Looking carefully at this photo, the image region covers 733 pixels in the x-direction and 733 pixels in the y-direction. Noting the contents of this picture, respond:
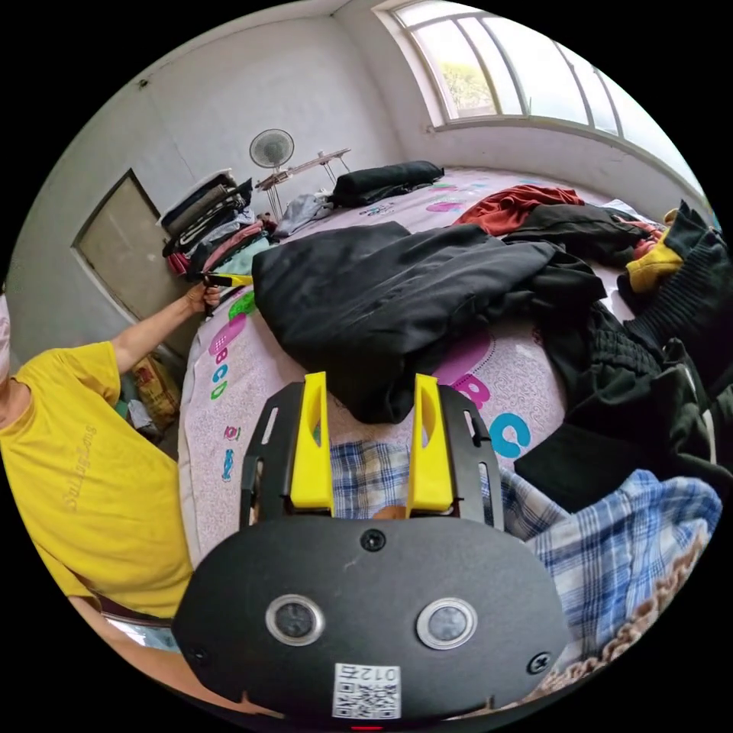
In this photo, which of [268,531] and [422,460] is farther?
[422,460]

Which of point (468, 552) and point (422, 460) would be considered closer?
point (468, 552)

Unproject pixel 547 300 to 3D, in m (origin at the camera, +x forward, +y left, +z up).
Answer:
(0.221, -0.244, 0.099)

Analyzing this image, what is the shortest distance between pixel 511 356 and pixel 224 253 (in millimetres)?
1307

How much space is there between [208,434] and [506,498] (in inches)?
16.51

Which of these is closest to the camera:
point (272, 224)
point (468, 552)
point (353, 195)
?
point (468, 552)

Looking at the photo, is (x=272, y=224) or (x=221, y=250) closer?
(x=221, y=250)

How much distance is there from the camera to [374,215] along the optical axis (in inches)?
30.94

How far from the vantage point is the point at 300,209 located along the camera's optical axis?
1.130 meters

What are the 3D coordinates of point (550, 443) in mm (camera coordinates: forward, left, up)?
(149, -167, -65)

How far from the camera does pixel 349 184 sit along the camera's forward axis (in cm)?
92.5

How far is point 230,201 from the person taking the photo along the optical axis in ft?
2.415

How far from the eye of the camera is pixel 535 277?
9.27 inches

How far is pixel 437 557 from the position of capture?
4.0 centimetres

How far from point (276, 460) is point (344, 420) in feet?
0.634

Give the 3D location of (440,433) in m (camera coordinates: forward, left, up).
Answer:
(0.081, -0.029, -0.024)

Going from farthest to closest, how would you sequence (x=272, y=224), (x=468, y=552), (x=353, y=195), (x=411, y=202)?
(x=272, y=224) > (x=353, y=195) > (x=411, y=202) > (x=468, y=552)

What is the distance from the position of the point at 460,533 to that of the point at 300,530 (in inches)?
1.65

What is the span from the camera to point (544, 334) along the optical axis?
9.30 inches

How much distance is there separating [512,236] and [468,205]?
1.469 feet

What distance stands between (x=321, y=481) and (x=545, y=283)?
34.5 cm

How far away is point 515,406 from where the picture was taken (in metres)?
0.206

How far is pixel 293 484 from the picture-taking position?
0.207ft
